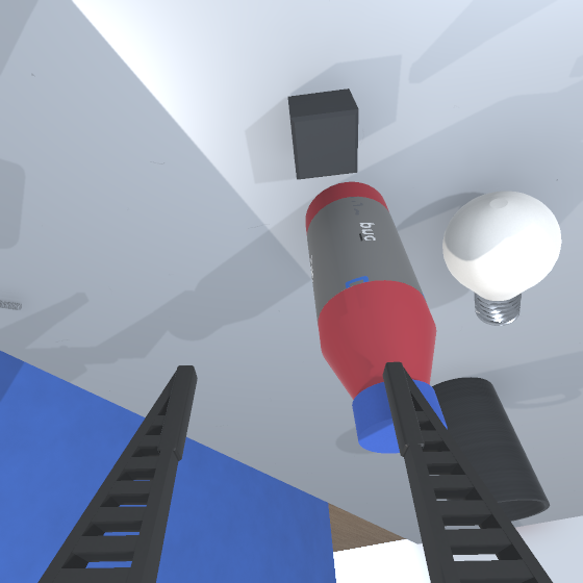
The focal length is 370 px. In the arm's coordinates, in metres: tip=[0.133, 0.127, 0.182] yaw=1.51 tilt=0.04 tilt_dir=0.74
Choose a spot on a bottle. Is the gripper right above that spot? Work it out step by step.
Bottle: pixel (368, 305)
Going straight down, the gripper lands at: (280, 187)
Gap right in the image ≈ 0.030 m
Gap up in the image ≈ 0.001 m
Image right, in the arm's axes = (cos(yaw), sin(yaw)) = (cos(1.51), sin(1.51)) = (0.061, 0.998)
Image up, in the arm's axes = (-sin(yaw), cos(yaw)) = (-0.998, 0.061)
Move = gap right * image right + gap up * image up = 0.030 * (0.061, 0.998) + 0.001 * (-0.998, 0.061) = (0.001, 0.030) m
Target = tip + move = (0.133, 0.127) + (0.001, 0.030) = (0.134, 0.157) m
Length of the move = sqrt(0.001^2 + 0.030^2) = 0.030 m
Lined up (within 0.02 m)? 0.030 >= 0.02, so no
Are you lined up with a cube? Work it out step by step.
Cube: pixel (324, 133)
Going straight down, the gripper lands at: (280, 187)
Gap right in the image ≈ 0.019 m
Gap up in the image ≈ 0.040 m
Image right, in the arm's axes = (cos(yaw), sin(yaw)) = (cos(1.51), sin(1.51)) = (0.061, 0.998)
Image up, in the arm's axes = (-sin(yaw), cos(yaw)) = (-0.998, 0.061)
Move = gap right * image right + gap up * image up = 0.019 * (0.061, 0.998) + 0.040 * (-0.998, 0.061) = (-0.039, 0.021) m
Target = tip + move = (0.133, 0.127) + (-0.039, 0.021) = (0.094, 0.148) m
Length of the move = sqrt((-0.039)^2 + 0.021^2) = 0.044 m
Lined up (within 0.02 m)? 0.044 >= 0.02, so no
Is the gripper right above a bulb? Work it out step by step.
Bulb: pixel (501, 251)
Going straight down, the gripper lands at: (280, 187)
Gap right in the image ≈ 0.103 m
Gap up in the image ≈ -0.009 m
Image right, in the arm's axes = (cos(yaw), sin(yaw)) = (cos(1.51), sin(1.51)) = (0.061, 0.998)
Image up, in the arm's axes = (-sin(yaw), cos(yaw)) = (-0.998, 0.061)
Move = gap right * image right + gap up * image up = 0.103 * (0.061, 0.998) + (-0.009) * (-0.998, 0.061) = (0.015, 0.102) m
Target = tip + move = (0.133, 0.127) + (0.015, 0.102) = (0.148, 0.229) m
Length of the move = sqrt(0.015^2 + 0.102^2) = 0.103 m
Lined up (within 0.02 m)? 0.103 >= 0.02, so no
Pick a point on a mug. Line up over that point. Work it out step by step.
Mug: pixel (490, 445)
Going straight down, the gripper lands at: (280, 187)
Gap right in the image ≈ 0.166 m
Gap up in the image ≈ -0.203 m
Image right, in the arm's axes = (cos(yaw), sin(yaw)) = (cos(1.51), sin(1.51)) = (0.061, 0.998)
Image up, in the arm's axes = (-sin(yaw), cos(yaw)) = (-0.998, 0.061)
Move = gap right * image right + gap up * image up = 0.166 * (0.061, 0.998) + (-0.203) * (-0.998, 0.061) = (0.213, 0.153) m
Target = tip + move = (0.133, 0.127) + (0.213, 0.153) = (0.346, 0.280) m
Length of the move = sqrt(0.213^2 + 0.153^2) = 0.262 m
Lined up before the move (within 0.02 m)? 0.262 >= 0.02, so no
